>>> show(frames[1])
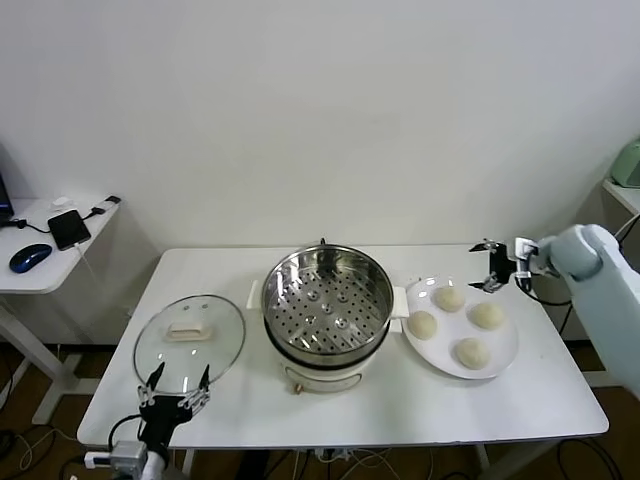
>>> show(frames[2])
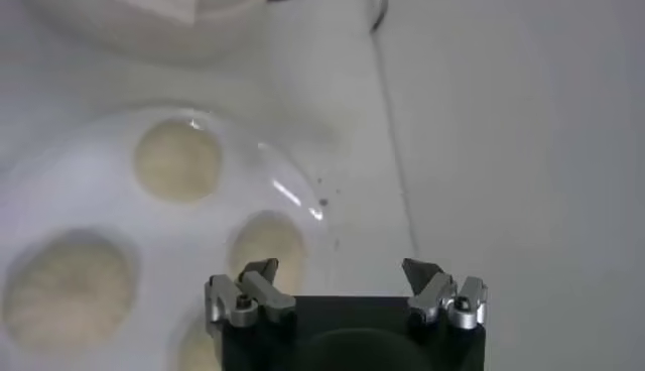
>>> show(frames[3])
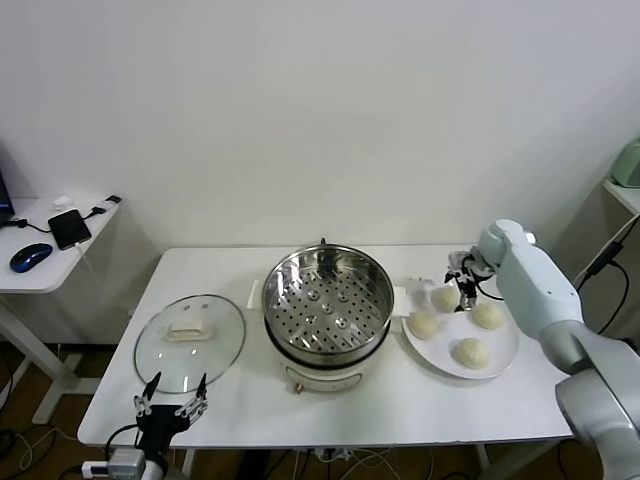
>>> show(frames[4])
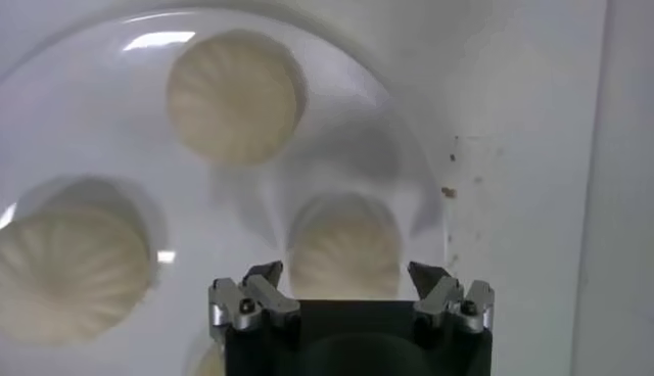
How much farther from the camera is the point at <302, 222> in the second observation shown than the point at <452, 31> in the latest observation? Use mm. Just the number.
103
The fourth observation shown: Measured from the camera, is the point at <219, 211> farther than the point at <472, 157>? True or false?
false
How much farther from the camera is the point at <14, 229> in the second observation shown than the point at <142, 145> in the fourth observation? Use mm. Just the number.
39
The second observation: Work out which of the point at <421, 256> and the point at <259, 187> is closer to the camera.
point at <259, 187>
